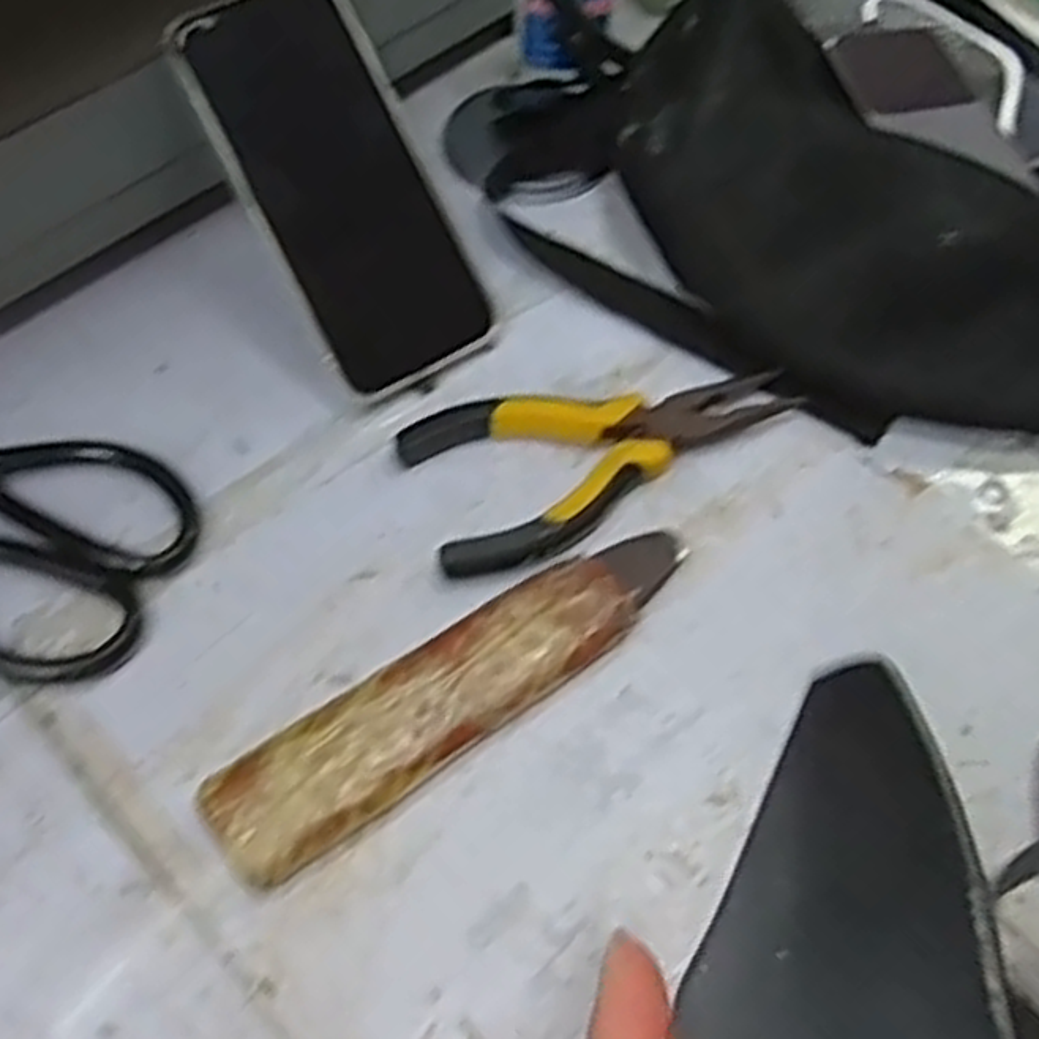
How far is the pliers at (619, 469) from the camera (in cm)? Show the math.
Opposite edges: (395, 447), (802, 401)
Physical size parallel to the image plane ~ 15.8 cm
Size in pixels = sqrt((802 - 395)**2 + (447 - 401)**2) = 410 px
Focal length ~ 1140 px
Distance = focal length * physical size / size in pixels = 1140 * 15.8 / 410 = 43.9 cm
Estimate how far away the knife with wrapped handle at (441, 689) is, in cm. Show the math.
Opposite edges: (219, 849), (681, 540)
Physical size parallel to the image plane ~ 19.0 cm
Size in pixels = sqrt((681 - 219)**2 + (849 - 540)**2) = 556 px
Distance = focal length * physical size / size in pixels = 1140 * 19.0 / 556 = 39.0 cm
